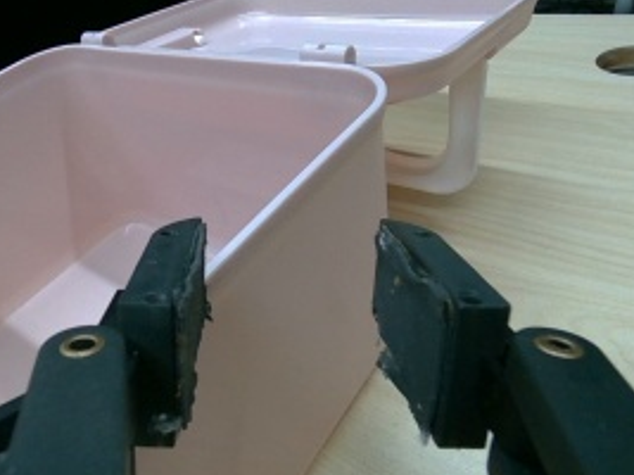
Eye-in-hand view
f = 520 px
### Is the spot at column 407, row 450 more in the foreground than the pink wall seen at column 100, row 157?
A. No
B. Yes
B.

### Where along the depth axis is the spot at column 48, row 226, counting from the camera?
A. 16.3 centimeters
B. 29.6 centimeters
B.

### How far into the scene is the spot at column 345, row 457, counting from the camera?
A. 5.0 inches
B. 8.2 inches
B.

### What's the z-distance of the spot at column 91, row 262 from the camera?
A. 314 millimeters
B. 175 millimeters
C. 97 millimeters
A.

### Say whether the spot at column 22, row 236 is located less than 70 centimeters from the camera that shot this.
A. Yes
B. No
A.

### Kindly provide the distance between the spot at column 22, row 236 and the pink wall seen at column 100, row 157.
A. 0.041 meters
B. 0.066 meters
B.

